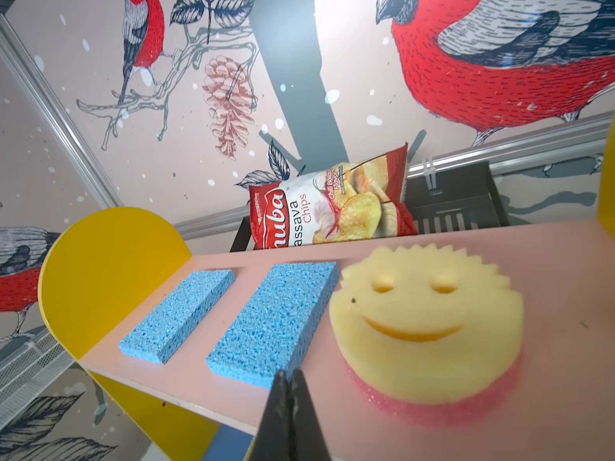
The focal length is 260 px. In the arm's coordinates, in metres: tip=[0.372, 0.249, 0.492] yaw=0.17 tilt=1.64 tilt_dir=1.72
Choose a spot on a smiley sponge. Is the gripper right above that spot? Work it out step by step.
Smiley sponge: at (423, 317)
Spot straight below the gripper: below the image
Error right in the image ≈ 0.066 m
Error up in the image ≈ 0.047 m
Image right, in the arm's axes = (cos(yaw), sin(yaw)) = (cos(0.17), sin(0.17)) = (0.986, 0.169)
Image up, in the arm's axes = (-sin(yaw), cos(yaw)) = (-0.169, 0.986)
Move = error right × image right + error up × image up = 0.066 × (0.986, 0.169) + 0.047 × (-0.169, 0.986) = (0.057, 0.057) m
Goal = tip + move = (0.372, 0.249) + (0.057, 0.057) = (0.429, 0.306) m
Distance to move = √(0.057² + 0.057²) = 0.081 m
Lined up (within 0.02 m)? 0.081 ≥ 0.02, so no
